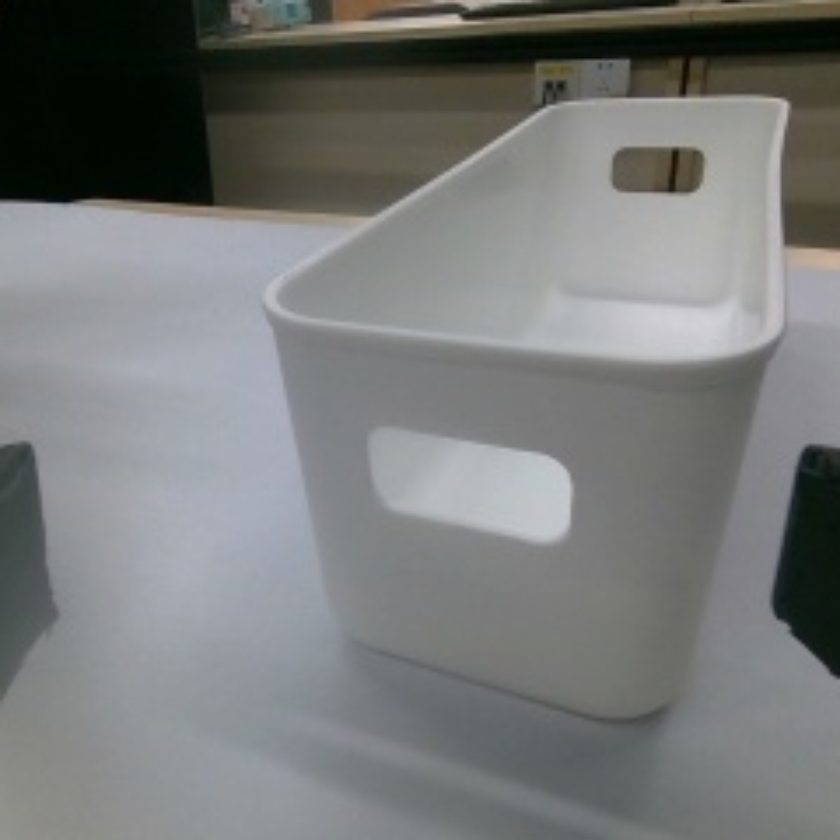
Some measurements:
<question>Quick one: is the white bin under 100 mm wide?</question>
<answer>Yep.</answer>
